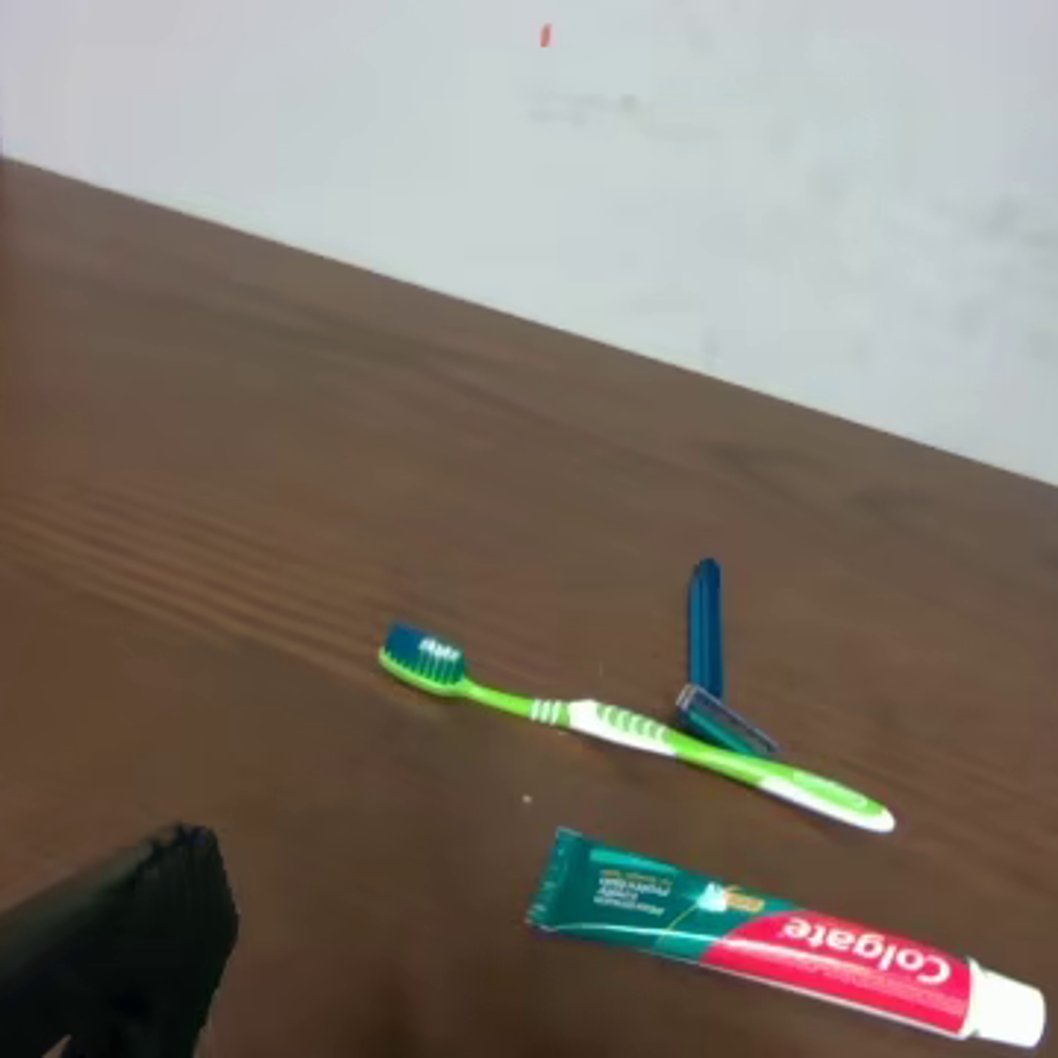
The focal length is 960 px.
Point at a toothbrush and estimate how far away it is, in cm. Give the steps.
Location: (421, 659)
Endpoints: (386, 646), (888, 831)
Size in the image = sqrt((888 - 386)**2 + (831 - 646)**2) = 535 px
Physical size ~ 18.3 cm
Distance = focal length * physical size / size in the image = 960 * 18.3 / 535 = 32.8 cm
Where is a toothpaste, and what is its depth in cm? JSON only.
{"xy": [615, 897], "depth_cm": 26.8}
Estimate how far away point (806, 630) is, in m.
0.416
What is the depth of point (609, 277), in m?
0.598
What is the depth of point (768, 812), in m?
0.322
